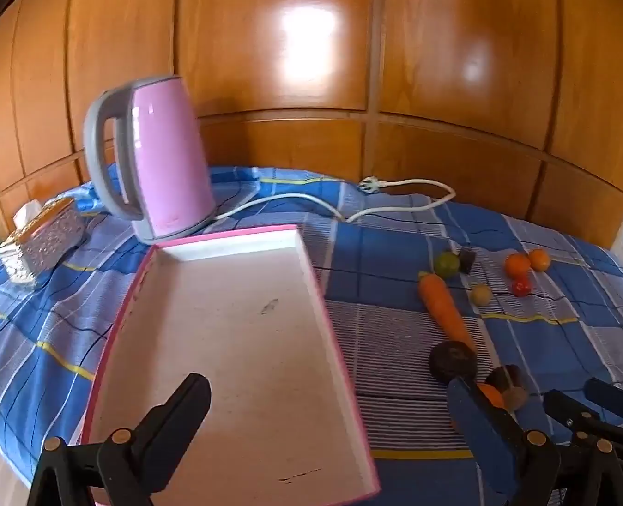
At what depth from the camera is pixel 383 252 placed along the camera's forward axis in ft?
1.159

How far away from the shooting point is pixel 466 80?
396 mm

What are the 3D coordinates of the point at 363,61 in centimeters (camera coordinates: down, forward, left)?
(-34.7, 41.7, -8.4)

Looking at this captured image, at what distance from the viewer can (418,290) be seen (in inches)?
11.63

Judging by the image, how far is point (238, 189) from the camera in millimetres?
535

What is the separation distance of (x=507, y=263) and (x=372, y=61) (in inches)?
15.76

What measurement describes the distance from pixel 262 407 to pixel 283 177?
0.436 m

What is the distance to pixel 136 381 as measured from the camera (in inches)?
7.22

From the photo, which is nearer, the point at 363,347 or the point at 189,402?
the point at 189,402

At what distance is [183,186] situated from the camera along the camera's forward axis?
0.364m

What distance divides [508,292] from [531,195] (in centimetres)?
34.8

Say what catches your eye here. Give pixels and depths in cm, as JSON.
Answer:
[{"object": "tray", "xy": [238, 322], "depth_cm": 24.7}]

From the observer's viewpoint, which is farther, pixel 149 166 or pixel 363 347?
pixel 149 166

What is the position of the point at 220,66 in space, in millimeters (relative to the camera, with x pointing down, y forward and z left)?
(-366, 444, 177)

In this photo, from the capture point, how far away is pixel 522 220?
1.575 ft

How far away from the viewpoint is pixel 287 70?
0.442 metres

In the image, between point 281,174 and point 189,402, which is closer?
point 189,402

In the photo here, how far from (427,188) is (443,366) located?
41.2 centimetres
